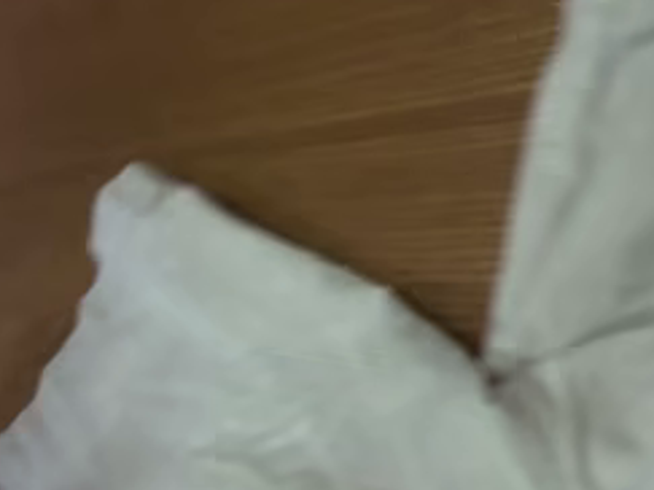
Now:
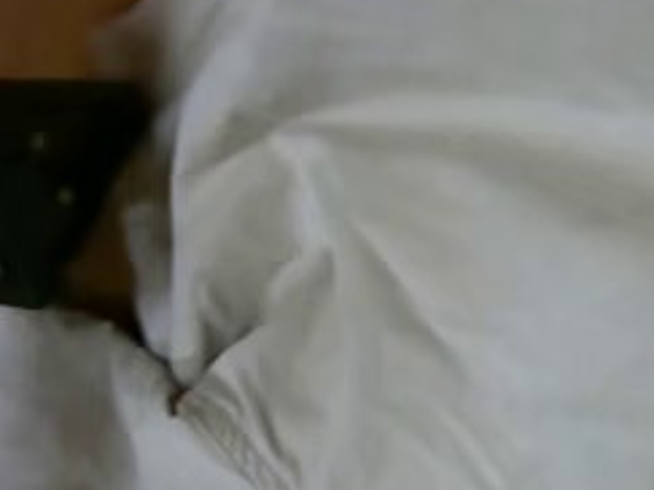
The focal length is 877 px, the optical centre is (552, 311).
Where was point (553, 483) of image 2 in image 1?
out of view
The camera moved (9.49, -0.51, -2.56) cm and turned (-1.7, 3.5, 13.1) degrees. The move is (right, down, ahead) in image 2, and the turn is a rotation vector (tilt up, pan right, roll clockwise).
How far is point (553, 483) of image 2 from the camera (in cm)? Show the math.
Same point in image 1: out of view, so can't triangulate
Depth by eye ≈ 26.0 cm
